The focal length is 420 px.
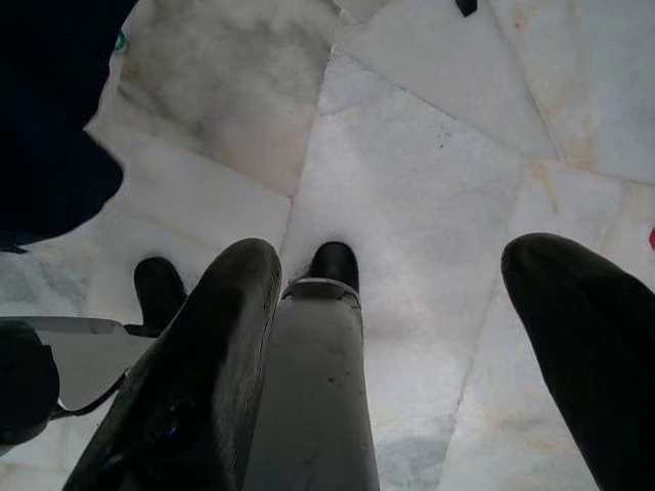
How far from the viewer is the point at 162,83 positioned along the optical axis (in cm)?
58.8

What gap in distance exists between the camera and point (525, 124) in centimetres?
58.6

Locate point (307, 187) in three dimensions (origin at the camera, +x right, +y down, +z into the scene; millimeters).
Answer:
(-33, -76, 599)

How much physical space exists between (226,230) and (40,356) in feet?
1.057

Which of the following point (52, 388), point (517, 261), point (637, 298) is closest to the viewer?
point (637, 298)

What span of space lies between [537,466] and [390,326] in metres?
0.323

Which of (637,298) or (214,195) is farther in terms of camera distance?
(214,195)

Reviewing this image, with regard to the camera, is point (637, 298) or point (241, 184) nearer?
point (637, 298)

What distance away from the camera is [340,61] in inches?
22.91

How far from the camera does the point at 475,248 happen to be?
0.603 meters

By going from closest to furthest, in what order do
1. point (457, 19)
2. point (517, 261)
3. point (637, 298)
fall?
point (637, 298)
point (517, 261)
point (457, 19)

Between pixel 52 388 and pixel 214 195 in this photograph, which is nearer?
pixel 52 388

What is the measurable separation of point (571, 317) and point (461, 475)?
69.0 cm

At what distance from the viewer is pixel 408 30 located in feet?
1.889

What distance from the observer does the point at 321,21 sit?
1.893 ft

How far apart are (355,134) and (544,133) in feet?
0.887

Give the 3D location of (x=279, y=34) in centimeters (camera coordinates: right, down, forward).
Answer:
(-7.1, -29.1, 58.0)

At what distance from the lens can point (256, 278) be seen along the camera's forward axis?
0.267 feet

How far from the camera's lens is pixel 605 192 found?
1.951 feet

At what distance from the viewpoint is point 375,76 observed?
0.583 meters

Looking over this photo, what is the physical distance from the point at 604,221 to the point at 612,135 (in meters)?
0.123

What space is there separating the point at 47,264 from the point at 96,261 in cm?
7.5

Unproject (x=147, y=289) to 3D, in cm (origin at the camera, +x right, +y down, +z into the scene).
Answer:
(-24.4, 6.7, 54.8)
